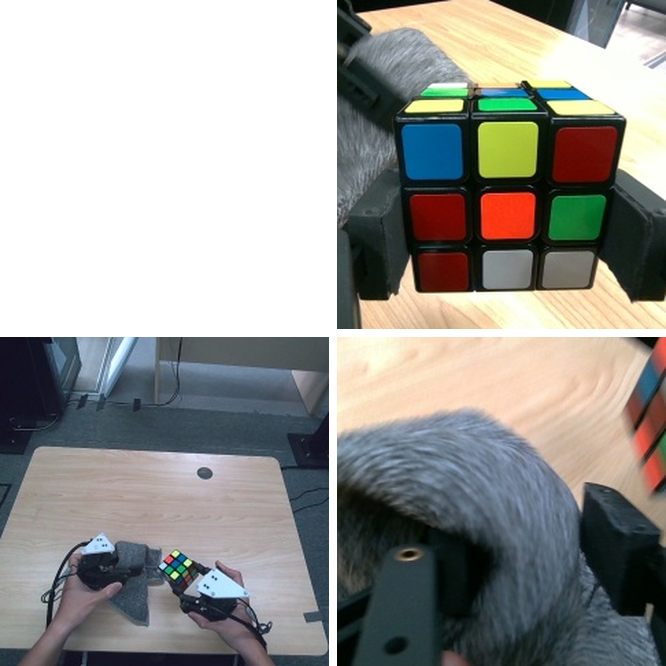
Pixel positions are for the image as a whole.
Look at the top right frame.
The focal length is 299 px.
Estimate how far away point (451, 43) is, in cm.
44.5
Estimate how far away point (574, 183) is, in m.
0.08
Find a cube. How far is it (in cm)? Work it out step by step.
Location: (509, 185)
Endpoints: (402, 188), (612, 183)
Apparent span = √((612 − 402)² + (188 − 183)²) = 210 px
Physical span ≈ 5.7 cm
Distance from the camera = focal length × physical span / apparent span = 299 × 5.7 / 210 = 8.1 cm
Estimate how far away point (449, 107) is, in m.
0.08
